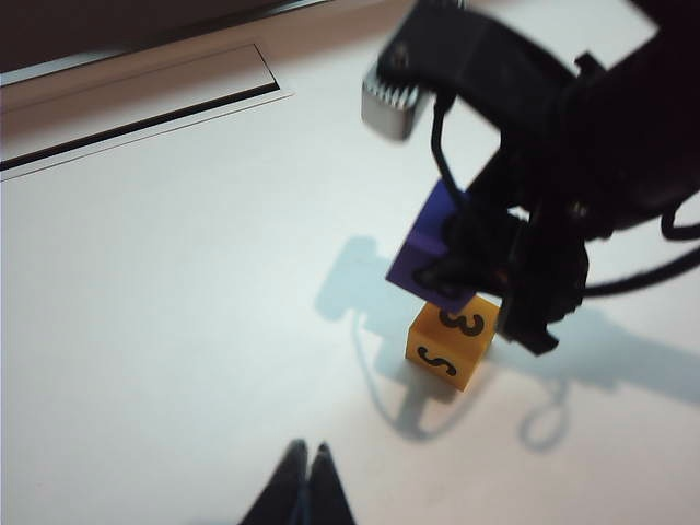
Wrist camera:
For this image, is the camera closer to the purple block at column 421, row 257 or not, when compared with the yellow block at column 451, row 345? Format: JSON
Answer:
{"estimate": true}
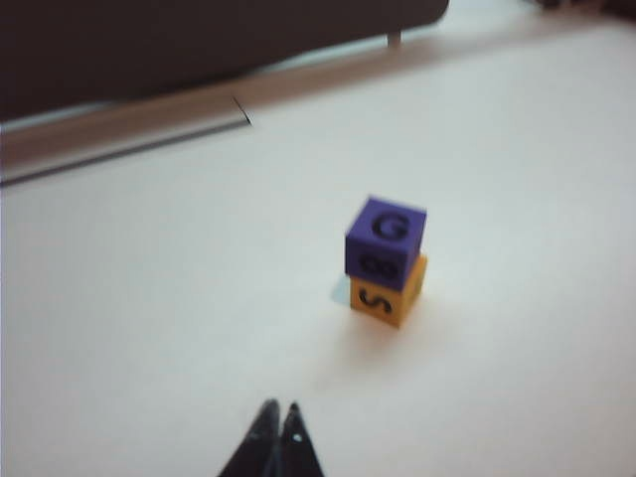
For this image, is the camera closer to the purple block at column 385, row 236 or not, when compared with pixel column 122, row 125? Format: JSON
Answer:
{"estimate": true}
